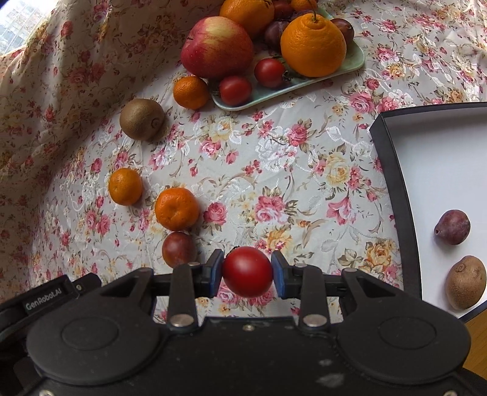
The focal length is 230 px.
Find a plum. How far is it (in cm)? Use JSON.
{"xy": [178, 249], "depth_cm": 19.7}
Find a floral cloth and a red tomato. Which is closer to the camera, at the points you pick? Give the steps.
Floral cloth: at (274, 170), depth ≈ 21.6 cm
Red tomato: at (247, 271), depth ≈ 11.5 cm
Compare the depths: 11.5 < 21.6
Closer to the camera: red tomato
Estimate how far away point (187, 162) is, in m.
0.239
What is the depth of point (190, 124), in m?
0.246
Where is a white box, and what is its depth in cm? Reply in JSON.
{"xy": [392, 170], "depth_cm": 16.5}
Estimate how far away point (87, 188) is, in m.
0.273
